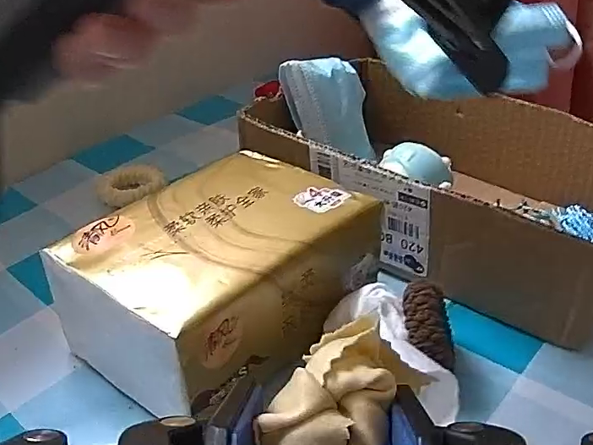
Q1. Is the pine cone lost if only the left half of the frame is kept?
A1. Yes.

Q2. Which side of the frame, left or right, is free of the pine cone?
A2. Left.

